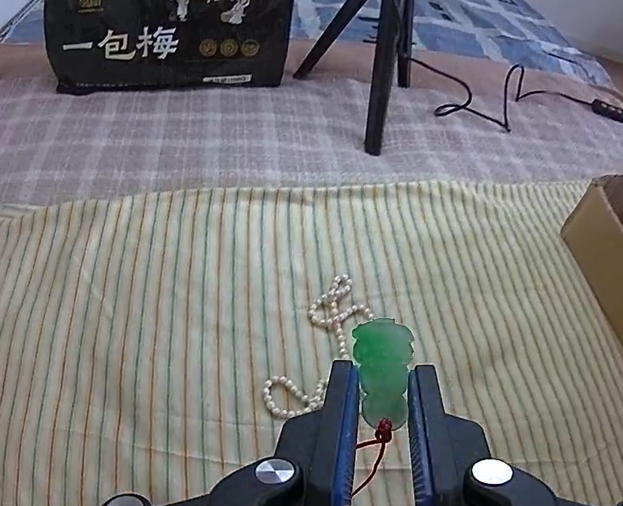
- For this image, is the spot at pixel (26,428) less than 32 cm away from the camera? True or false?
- true
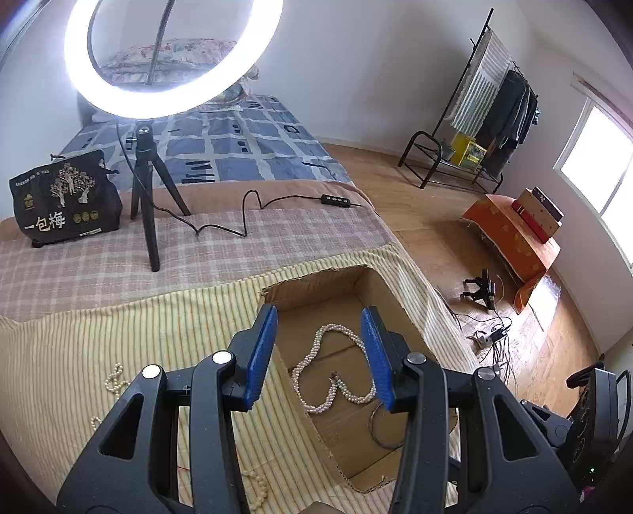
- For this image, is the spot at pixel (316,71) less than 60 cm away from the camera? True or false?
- false
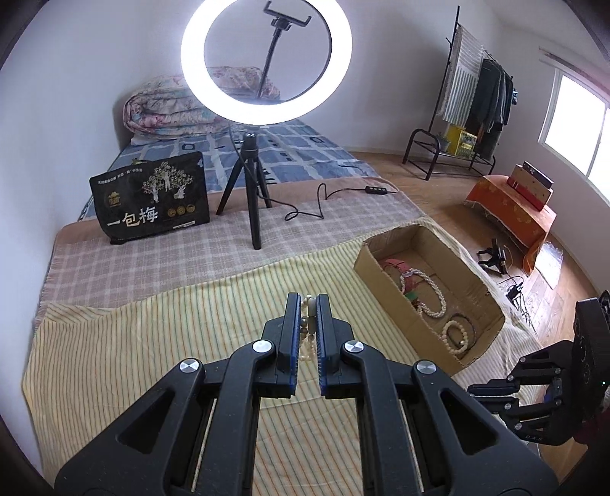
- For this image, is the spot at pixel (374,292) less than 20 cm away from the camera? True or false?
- false
